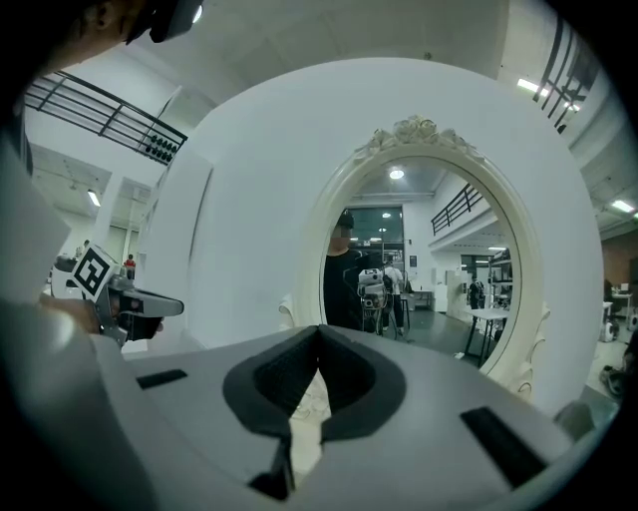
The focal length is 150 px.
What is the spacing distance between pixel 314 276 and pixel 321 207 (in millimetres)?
152

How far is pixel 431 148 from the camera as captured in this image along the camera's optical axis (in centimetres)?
25.9

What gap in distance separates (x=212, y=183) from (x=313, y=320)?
38.11 inches

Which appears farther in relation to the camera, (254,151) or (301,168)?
(254,151)

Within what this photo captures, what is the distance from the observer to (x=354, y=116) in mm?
420

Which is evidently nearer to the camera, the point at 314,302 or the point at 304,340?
the point at 304,340

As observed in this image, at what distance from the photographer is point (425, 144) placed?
0.259 meters

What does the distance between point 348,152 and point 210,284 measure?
0.753 m

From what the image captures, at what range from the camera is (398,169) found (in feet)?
1.032

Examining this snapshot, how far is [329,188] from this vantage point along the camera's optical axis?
32.2 cm

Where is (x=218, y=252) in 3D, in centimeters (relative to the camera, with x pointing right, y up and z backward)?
(-43.5, 0.4, -59.4)

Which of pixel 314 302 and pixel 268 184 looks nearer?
pixel 314 302

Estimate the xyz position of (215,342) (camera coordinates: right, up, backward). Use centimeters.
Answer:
(-44.3, -39.1, -52.3)

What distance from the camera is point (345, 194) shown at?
32.1 cm

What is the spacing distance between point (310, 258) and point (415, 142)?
0.362 meters

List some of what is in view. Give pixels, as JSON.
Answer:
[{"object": "mirror", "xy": [419, 270]}]

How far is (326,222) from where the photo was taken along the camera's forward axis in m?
0.319

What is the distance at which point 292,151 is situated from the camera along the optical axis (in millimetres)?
502
